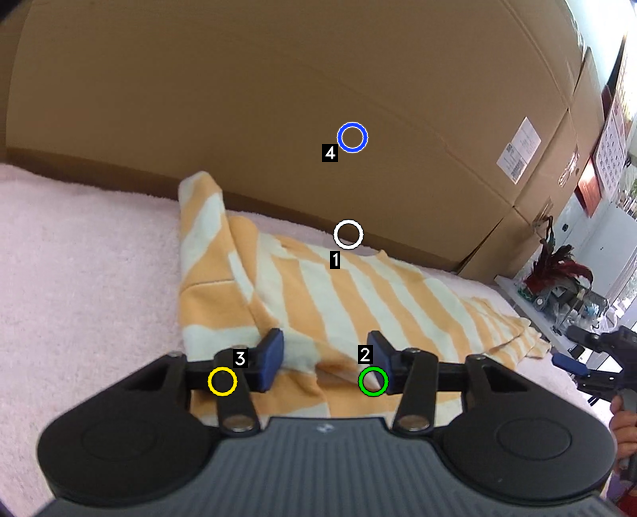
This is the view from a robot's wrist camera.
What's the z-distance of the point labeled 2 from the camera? 0.16 m
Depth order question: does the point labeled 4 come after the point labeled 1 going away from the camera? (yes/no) No
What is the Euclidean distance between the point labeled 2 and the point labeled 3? 0.11 m
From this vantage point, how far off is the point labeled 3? 0.08 m
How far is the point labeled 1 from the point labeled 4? 0.12 m
